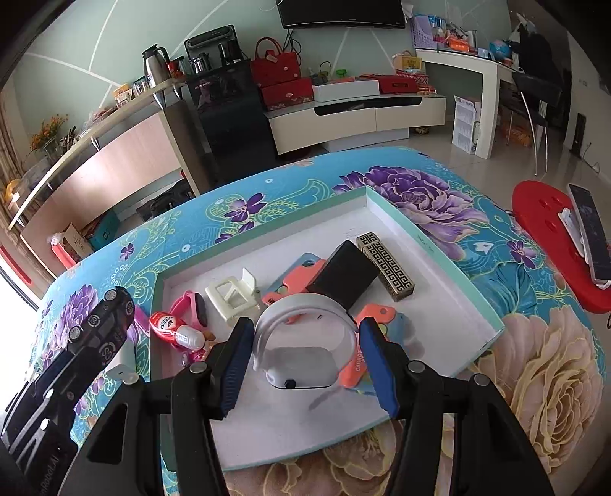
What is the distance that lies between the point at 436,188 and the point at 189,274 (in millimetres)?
367

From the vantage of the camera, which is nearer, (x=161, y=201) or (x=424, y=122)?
(x=161, y=201)

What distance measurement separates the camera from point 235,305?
0.203 metres

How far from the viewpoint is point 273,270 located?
25.9cm

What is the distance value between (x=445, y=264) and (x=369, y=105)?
55.16 inches

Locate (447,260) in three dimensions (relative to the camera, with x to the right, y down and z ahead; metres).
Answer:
(0.132, -0.002, 0.186)

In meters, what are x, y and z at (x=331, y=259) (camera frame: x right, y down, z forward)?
(0.023, -0.003, 0.197)

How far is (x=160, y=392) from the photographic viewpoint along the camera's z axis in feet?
0.209

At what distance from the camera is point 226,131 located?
1032 millimetres

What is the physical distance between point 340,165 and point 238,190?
0.595 feet

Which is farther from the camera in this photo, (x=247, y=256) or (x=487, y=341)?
(x=247, y=256)

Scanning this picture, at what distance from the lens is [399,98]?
115.6 centimetres

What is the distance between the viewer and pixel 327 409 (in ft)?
0.506

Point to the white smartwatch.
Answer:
(302, 343)

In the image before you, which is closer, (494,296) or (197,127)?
(494,296)

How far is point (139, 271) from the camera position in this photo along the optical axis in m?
0.310

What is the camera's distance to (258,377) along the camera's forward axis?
0.594 feet

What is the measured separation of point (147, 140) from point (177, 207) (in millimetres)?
1104
